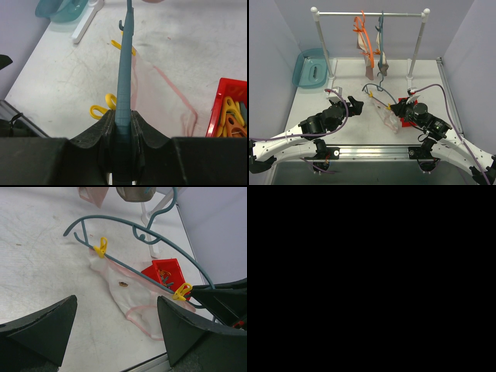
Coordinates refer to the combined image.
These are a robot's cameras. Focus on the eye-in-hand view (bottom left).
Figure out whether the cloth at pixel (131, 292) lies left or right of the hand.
right
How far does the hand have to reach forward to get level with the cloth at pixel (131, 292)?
130mm
